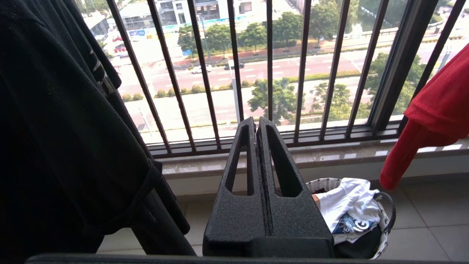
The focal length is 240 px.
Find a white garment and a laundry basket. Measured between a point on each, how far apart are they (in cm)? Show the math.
White garment: at (349, 208), depth ~ 90.5 cm
Laundry basket: at (328, 183), depth ~ 102.2 cm
Gap across the image ~ 7.9 cm
Depth gap = 102.2 - 90.5 = 11.7 cm
Distance = sqrt(gap across the image**2 + depth gap**2) = sqrt(7.9**2 + 11.7**2) = 14.1 cm
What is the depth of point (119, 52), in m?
0.948
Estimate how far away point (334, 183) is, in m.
1.001
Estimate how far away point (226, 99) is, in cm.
108.8
